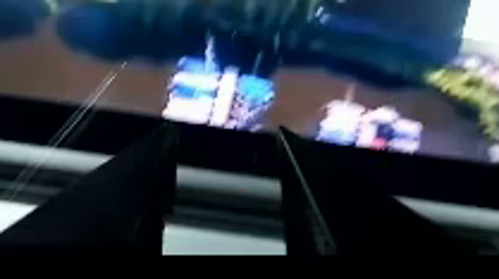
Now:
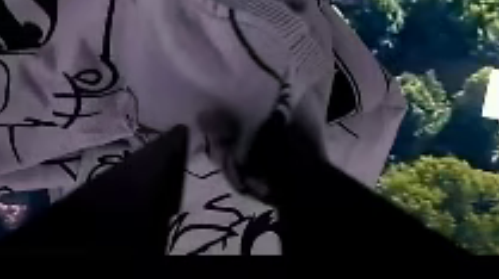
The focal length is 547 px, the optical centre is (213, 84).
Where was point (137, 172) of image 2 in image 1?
on the gripper
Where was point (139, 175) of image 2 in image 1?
on the gripper
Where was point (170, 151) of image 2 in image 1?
on the gripper
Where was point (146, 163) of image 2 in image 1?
on the gripper
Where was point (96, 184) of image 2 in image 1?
on the gripper
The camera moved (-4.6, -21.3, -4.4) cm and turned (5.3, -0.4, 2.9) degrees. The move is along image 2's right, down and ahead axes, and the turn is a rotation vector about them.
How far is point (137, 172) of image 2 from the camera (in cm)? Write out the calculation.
In image 1: it moves with the camera, so can't triangulate
Depth by eye ≈ 12.6 cm
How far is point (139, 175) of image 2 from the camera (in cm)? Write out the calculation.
In image 1: it moves with the camera, so can't triangulate
Depth by eye ≈ 12.5 cm
